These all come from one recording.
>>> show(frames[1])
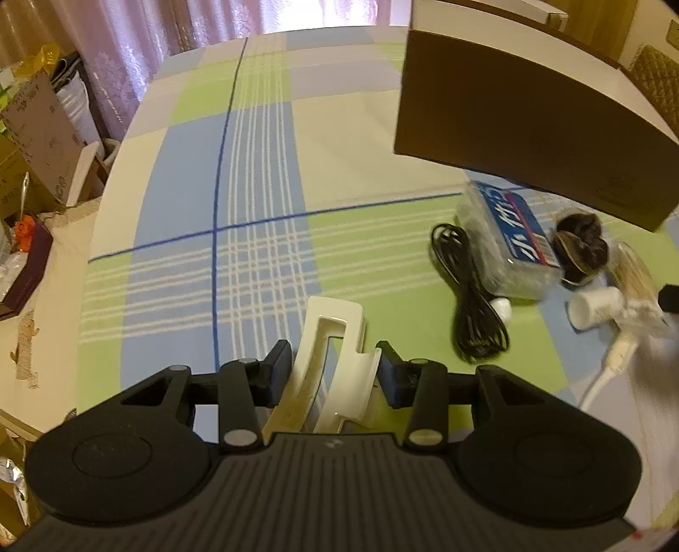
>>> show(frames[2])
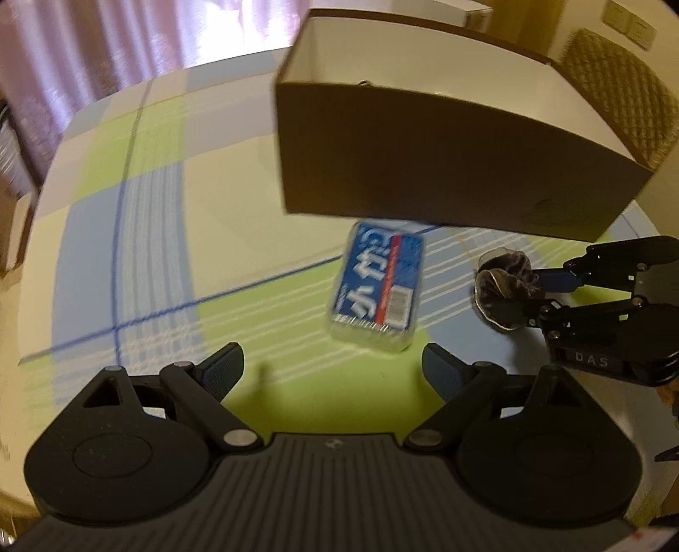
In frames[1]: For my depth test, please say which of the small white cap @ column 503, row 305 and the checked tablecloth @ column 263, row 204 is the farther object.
The checked tablecloth

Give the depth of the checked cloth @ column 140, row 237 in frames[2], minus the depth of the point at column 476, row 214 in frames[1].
1.9 inches

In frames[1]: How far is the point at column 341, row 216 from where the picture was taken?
9.4 inches

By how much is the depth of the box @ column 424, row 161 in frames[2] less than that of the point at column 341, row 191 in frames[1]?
1.7 inches

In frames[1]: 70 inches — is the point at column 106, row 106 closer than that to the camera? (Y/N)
Y

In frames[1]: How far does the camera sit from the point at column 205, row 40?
39.4 inches

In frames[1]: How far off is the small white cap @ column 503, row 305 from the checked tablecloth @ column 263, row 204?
7.6 inches

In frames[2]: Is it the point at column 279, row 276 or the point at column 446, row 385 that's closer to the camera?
The point at column 446, row 385

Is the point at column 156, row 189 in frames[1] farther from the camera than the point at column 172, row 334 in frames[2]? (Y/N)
Y

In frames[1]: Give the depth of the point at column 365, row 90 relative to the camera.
13.3 inches

